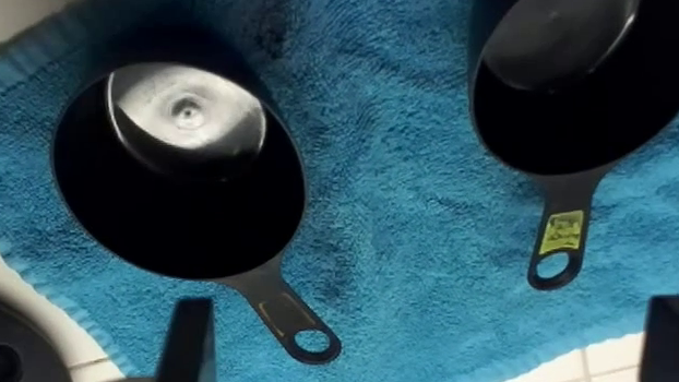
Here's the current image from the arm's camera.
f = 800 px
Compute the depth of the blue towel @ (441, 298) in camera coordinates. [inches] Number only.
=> 15.5
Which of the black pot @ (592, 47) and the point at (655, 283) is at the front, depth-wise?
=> black pot @ (592, 47)
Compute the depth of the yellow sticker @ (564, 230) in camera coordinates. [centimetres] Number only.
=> 33.9
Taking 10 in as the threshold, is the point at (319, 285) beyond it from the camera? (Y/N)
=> Y
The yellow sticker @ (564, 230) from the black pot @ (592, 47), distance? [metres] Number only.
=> 0.075
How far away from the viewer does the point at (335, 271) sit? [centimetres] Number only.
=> 36.2
